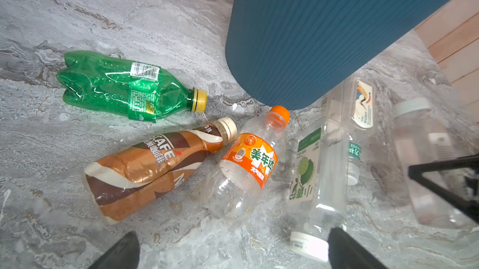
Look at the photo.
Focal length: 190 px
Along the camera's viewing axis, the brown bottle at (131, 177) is seventeen centimetres out.
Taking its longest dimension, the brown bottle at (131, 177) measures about sixteen centimetres.
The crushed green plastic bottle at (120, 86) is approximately six centimetres in width.
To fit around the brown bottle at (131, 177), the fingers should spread five centimetres.
